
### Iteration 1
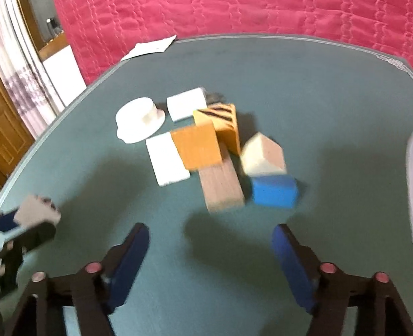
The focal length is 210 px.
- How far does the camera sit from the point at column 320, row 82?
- 23.9 cm
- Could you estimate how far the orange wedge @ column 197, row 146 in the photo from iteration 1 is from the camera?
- 14.6 cm

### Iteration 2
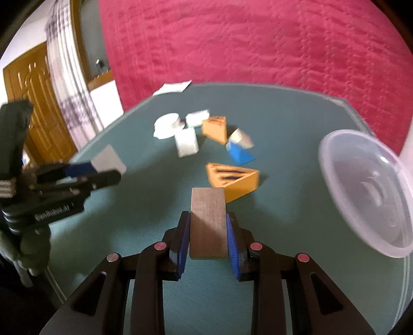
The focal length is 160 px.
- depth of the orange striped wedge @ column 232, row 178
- 16.4 cm
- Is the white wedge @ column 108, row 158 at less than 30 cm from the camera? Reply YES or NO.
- YES
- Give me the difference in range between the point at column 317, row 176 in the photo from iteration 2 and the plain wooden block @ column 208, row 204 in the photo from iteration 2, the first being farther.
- 5.1 cm
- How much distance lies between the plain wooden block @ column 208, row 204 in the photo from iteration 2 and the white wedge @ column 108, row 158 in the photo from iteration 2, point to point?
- 12.4 cm

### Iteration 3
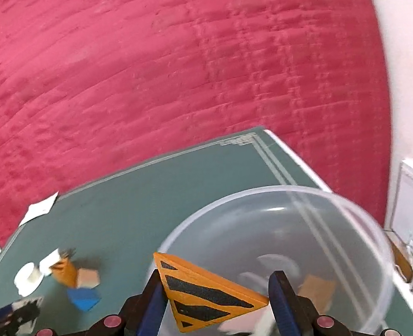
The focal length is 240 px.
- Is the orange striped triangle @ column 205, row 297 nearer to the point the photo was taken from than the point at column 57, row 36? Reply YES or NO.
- YES
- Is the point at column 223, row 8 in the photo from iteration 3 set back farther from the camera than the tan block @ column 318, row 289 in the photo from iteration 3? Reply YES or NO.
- YES
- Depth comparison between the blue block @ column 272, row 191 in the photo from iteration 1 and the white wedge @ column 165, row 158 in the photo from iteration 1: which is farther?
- the white wedge
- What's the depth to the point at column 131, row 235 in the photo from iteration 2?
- 15.9 cm
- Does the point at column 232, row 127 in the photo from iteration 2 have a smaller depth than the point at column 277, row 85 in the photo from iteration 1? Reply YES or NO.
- NO
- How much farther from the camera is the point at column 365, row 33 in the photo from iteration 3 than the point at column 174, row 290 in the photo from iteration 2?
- 43.3 cm
